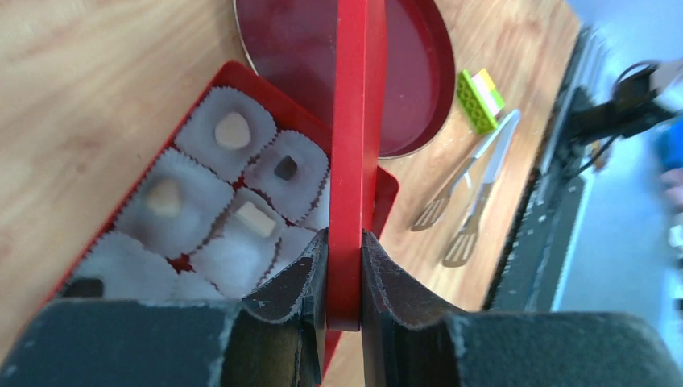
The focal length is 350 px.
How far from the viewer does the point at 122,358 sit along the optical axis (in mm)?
31

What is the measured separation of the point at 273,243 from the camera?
326 millimetres

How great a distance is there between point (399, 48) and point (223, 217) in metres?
0.322

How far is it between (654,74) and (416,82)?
384 millimetres

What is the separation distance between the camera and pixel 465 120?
1.690 ft

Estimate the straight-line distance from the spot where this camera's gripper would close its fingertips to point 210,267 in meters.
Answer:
0.192

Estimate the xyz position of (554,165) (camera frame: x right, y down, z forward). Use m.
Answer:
(0.364, -0.055, 0.609)

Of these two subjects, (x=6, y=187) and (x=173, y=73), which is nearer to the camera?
(x=6, y=187)

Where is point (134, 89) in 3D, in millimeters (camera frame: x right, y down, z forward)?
(-188, -94, 304)

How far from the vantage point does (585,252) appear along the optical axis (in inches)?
24.11

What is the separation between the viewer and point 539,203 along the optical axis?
0.572 meters

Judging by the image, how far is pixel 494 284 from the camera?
0.492 meters

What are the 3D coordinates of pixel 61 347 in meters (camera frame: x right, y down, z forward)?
(-0.026, 0.014, 0.032)

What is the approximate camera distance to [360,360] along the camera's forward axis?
1.211 ft

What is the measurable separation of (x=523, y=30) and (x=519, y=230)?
0.380 m

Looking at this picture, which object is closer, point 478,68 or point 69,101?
point 69,101

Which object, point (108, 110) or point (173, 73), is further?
point (173, 73)

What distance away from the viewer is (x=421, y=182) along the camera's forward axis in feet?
1.483

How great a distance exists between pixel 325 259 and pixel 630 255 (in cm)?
82.0

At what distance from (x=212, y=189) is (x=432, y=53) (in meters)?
0.363

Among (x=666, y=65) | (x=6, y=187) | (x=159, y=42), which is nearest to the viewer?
(x=6, y=187)

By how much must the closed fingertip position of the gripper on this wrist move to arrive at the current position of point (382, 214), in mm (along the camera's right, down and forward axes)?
(37, 1, 217)

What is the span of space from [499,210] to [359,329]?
45.9 cm

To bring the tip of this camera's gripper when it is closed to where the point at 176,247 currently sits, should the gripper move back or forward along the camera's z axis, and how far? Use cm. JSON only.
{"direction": "forward", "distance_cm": 13.8}

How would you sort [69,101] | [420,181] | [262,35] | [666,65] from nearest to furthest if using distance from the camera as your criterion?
[69,101] → [262,35] → [420,181] → [666,65]

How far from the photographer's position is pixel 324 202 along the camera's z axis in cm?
35.9

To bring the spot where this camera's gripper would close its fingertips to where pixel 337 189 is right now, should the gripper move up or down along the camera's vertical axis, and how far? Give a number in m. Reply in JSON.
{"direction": "up", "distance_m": 0.020}
